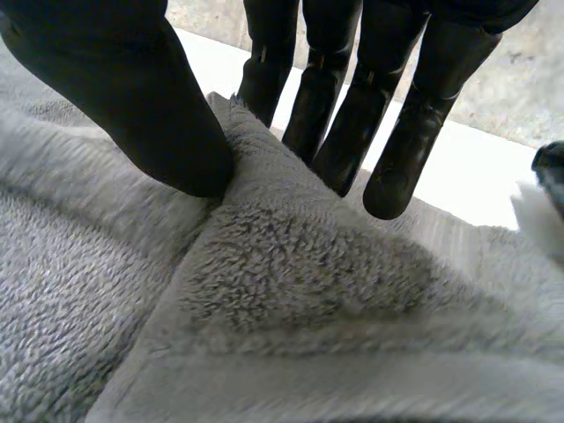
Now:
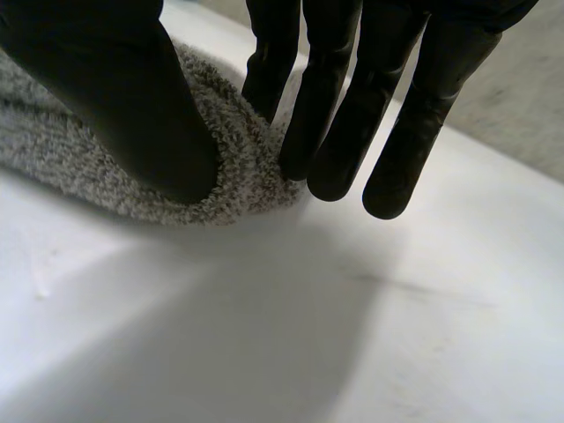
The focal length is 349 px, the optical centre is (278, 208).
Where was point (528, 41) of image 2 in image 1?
out of view
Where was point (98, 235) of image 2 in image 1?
out of view
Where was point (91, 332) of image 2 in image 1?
out of view
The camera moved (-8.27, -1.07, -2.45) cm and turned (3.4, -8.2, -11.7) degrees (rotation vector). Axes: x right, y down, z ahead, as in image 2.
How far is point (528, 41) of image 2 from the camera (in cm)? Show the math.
Same point in image 1: out of view, so can't triangulate
Depth ≈ 49.7 cm
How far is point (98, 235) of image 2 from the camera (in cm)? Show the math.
Same point in image 1: out of view, so can't triangulate
Depth ≈ 15.6 cm
